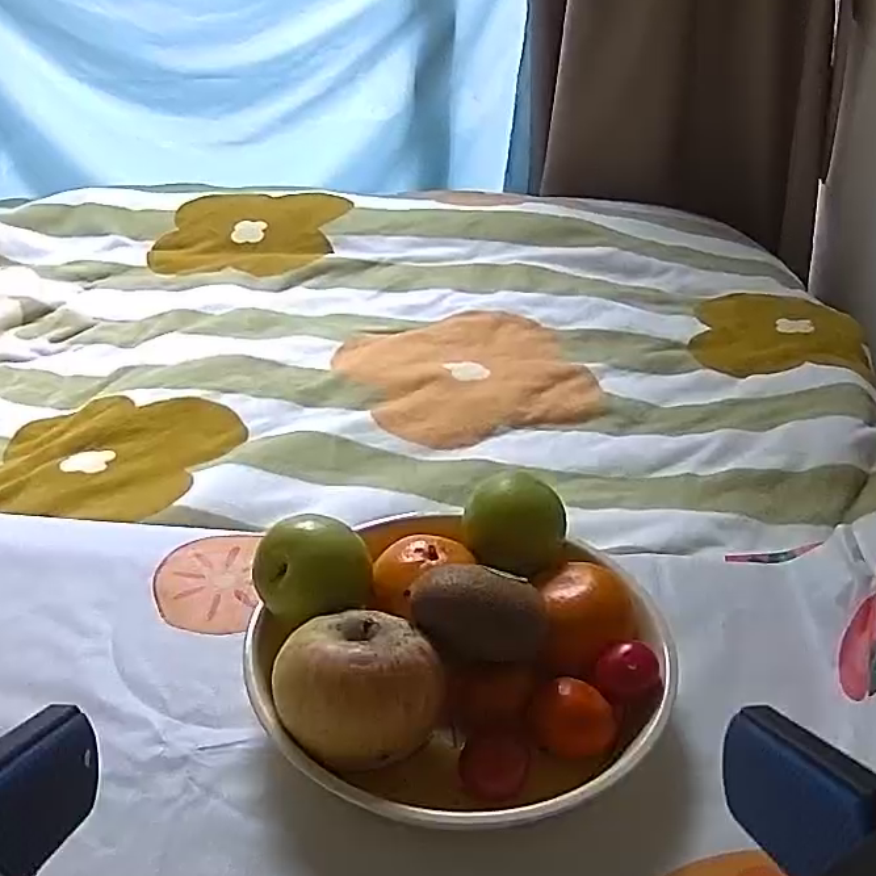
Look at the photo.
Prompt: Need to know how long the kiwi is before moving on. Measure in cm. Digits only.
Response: 5.9

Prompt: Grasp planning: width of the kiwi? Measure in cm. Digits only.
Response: 4.0

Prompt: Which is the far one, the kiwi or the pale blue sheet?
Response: pale blue sheet

